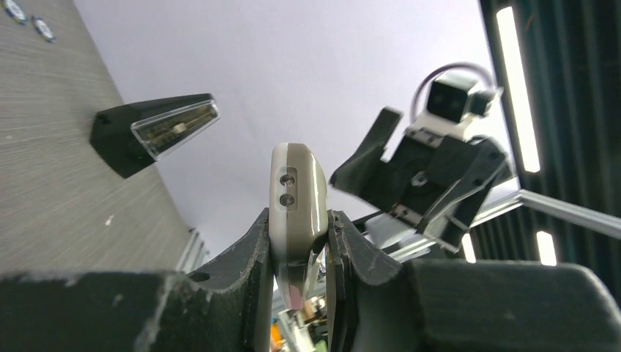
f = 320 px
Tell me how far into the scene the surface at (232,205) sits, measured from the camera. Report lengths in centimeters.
roughly 82.8 cm
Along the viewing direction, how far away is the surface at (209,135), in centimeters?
roughly 77.6 cm
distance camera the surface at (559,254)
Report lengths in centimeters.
roughly 254.7 cm
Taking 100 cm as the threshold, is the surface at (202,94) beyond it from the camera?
no
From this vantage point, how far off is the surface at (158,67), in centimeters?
roughly 72.5 cm
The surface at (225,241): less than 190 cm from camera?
yes
